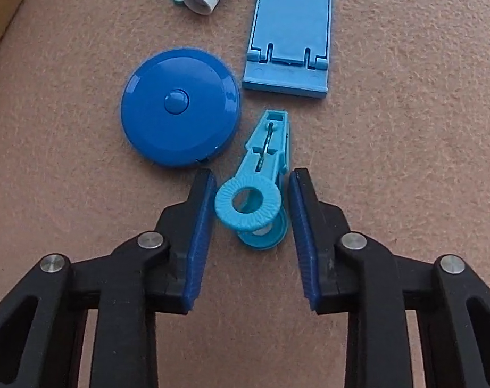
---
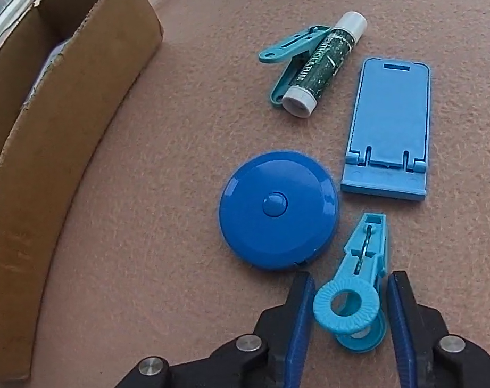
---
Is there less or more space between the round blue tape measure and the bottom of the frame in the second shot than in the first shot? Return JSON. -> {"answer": "less"}
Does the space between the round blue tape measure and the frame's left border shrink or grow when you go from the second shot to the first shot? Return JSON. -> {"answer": "shrink"}
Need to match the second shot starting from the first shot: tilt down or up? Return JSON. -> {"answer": "up"}
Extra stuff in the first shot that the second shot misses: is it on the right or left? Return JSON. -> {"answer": "right"}
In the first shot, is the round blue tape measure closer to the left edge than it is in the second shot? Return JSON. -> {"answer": "yes"}
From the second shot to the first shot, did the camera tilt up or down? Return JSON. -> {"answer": "down"}
